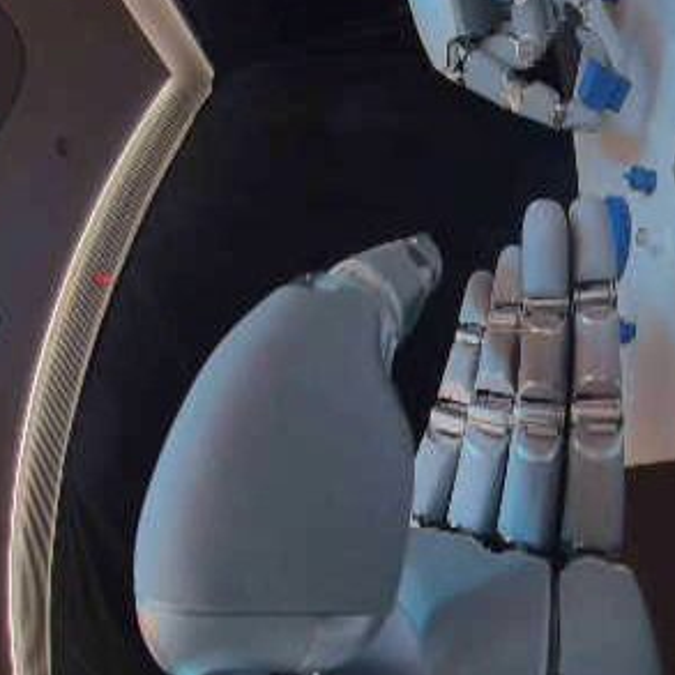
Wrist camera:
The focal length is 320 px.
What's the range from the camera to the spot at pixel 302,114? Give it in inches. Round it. around 42 inches
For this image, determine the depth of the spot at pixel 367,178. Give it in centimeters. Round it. around 85 centimeters
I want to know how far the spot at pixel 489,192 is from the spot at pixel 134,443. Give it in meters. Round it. around 1.27 meters
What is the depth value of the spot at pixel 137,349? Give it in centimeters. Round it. around 106 centimeters
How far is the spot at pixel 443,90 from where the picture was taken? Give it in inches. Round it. around 33 inches
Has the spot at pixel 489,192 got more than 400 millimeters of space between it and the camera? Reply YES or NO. YES
